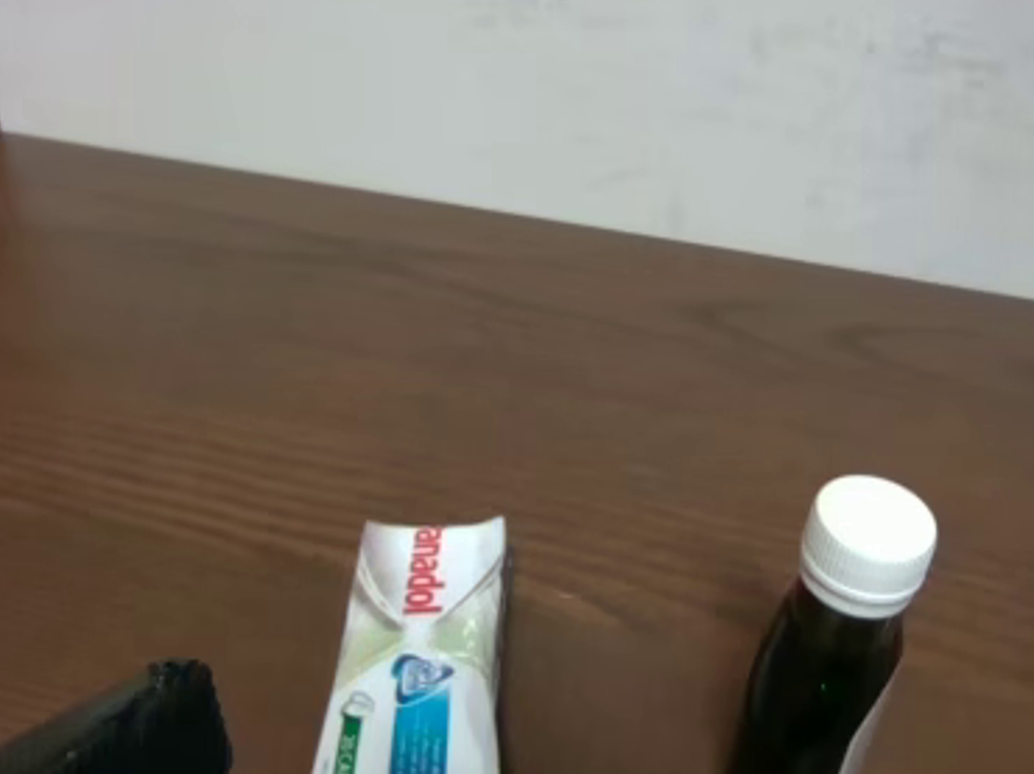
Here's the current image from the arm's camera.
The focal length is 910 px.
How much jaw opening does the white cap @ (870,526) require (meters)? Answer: About 0.028 m, judging by the image.
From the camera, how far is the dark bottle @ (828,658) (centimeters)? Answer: Looks like 22.0 cm.
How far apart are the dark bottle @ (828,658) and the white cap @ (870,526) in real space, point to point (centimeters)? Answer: 3.5 cm or so.
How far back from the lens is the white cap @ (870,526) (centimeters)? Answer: It's roughly 21.3 cm from the lens.
